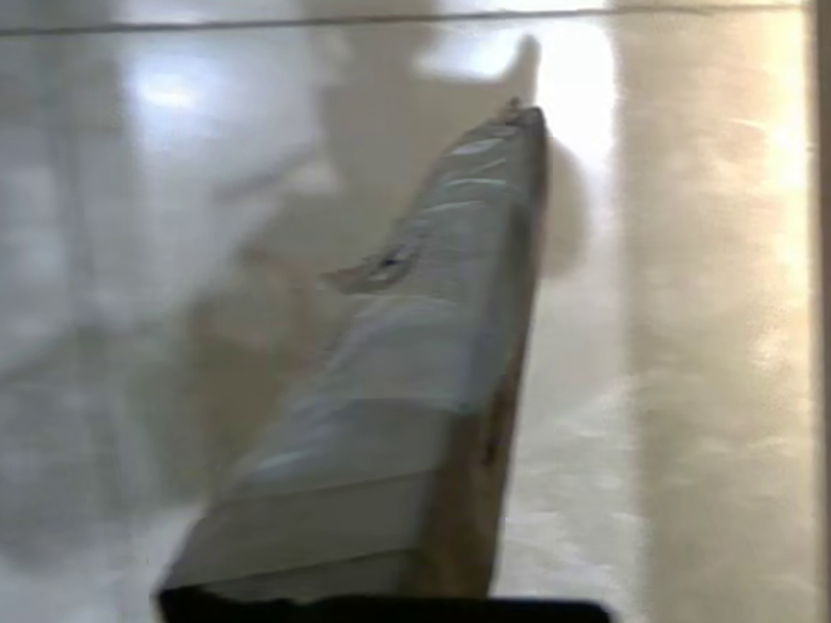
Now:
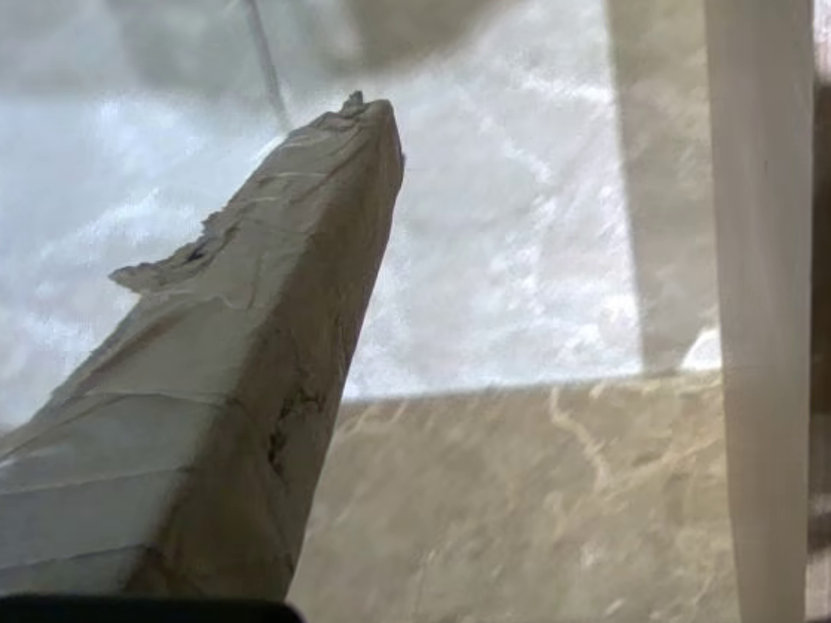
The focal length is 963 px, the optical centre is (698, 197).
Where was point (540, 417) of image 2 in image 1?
out of view
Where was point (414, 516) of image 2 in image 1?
out of view
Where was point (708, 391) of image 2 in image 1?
out of view
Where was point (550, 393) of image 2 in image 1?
out of view
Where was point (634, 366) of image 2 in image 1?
out of view
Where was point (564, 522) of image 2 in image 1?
out of view
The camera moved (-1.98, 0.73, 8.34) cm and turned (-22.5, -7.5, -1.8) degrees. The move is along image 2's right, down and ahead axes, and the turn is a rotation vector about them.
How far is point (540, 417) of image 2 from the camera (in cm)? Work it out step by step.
In image 1: out of view, so can't triangulate
Depth by eye ≈ 69.2 cm
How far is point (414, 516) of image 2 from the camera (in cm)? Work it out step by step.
In image 1: out of view, so can't triangulate
Depth by eye ≈ 62.3 cm
